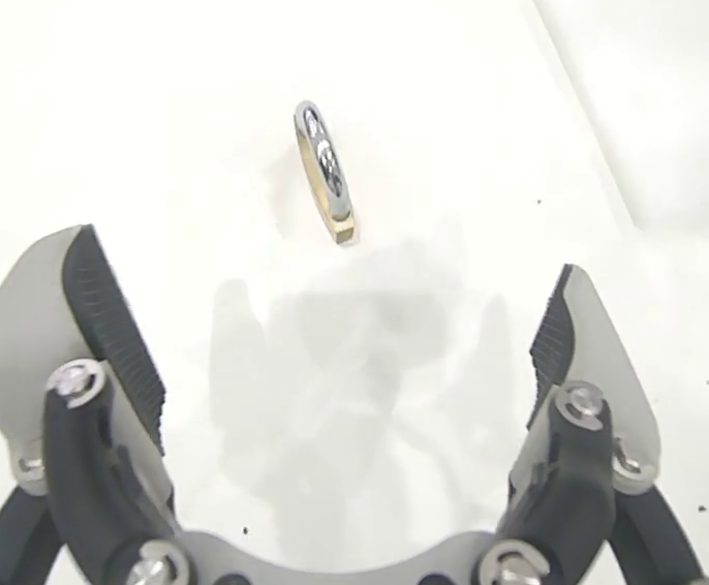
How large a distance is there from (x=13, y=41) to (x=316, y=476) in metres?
0.223

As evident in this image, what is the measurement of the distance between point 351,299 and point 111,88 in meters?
0.134

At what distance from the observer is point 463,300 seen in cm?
20.2

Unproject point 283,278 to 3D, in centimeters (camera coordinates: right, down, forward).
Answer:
(-2.9, -0.6, 20.0)

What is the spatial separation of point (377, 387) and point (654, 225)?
13.3 centimetres

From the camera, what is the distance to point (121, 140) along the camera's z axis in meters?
0.198

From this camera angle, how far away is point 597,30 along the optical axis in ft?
0.663

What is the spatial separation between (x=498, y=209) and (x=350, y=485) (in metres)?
0.127

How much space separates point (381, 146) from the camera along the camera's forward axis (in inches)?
7.90

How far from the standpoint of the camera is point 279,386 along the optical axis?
20.0 centimetres

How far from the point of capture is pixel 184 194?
0.652 feet

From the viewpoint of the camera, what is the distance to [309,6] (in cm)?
19.9

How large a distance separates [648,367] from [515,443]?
0.210 ft

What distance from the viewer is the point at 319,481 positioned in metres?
0.202

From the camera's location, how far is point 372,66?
0.657 ft

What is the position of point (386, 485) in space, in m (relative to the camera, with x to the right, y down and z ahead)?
(0.013, 0.077, 0.202)

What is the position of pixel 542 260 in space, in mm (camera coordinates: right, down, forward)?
(77, -13, 203)

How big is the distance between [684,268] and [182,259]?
20.8 centimetres
